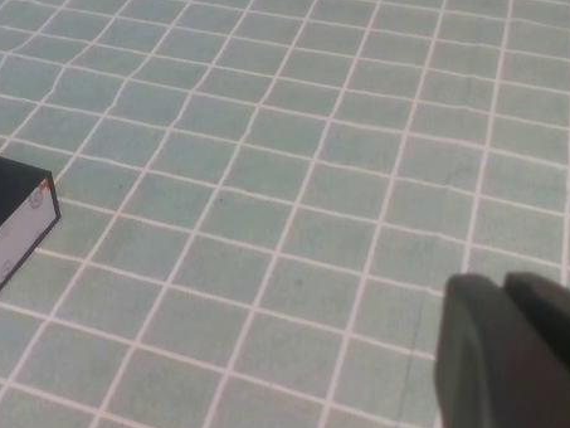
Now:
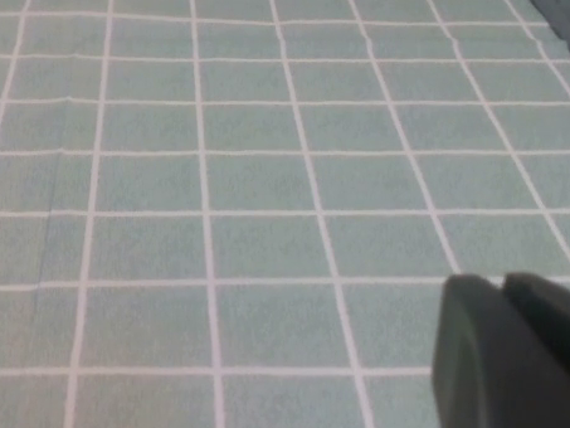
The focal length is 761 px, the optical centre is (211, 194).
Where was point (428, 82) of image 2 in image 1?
out of view
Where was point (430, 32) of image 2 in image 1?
out of view
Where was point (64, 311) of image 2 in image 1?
out of view
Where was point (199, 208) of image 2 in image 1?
hidden
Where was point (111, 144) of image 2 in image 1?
hidden
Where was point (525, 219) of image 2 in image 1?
out of view
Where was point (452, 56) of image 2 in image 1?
out of view
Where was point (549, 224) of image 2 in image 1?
out of view
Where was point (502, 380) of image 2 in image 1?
on the gripper
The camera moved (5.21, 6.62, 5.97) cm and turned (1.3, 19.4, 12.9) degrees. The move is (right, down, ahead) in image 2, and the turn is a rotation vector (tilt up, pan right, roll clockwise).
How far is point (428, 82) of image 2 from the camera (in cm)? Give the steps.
Match in image 1: out of view, so can't triangulate
Depth ≈ 39.7 cm
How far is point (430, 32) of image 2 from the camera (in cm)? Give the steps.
Match in image 1: out of view, so can't triangulate
Depth ≈ 43.6 cm
